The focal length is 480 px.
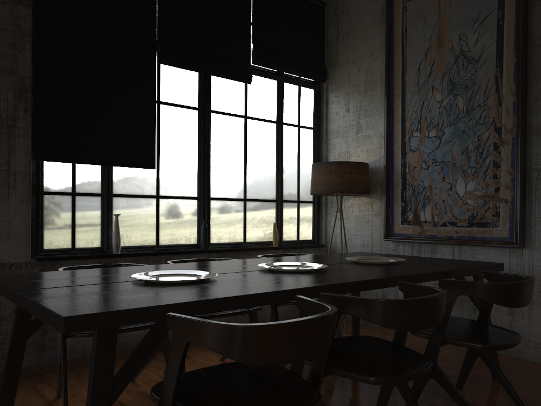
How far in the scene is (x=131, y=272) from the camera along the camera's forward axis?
332 centimetres

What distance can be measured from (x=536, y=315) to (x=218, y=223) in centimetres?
352

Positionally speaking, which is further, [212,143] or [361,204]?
[361,204]

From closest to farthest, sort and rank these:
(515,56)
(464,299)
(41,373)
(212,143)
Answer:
(41,373) < (515,56) < (464,299) < (212,143)

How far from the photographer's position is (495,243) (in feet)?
15.9

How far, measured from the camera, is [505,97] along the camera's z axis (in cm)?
488

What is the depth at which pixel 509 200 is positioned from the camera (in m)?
4.81

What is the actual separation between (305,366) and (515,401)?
176cm

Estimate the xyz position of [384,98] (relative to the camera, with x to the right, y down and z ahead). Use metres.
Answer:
(1.40, -1.28, 5.95)

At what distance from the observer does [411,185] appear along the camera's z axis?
570cm

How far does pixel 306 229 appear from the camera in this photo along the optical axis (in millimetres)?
6732

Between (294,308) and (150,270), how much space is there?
10.9ft

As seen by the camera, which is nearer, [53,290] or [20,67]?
[53,290]

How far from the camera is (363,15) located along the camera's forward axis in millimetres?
6417

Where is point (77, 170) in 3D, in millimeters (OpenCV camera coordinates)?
(-1898, -317, 4763)

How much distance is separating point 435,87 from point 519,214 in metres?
1.72

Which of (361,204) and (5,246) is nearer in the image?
(5,246)

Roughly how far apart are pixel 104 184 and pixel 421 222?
3.53 meters

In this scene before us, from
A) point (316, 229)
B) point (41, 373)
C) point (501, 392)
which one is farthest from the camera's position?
point (316, 229)

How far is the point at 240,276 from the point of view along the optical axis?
10.3 ft

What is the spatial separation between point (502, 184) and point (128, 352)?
13.6 feet

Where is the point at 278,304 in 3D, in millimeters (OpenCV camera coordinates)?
(72, 966, 4558)

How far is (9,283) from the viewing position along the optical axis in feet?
9.03
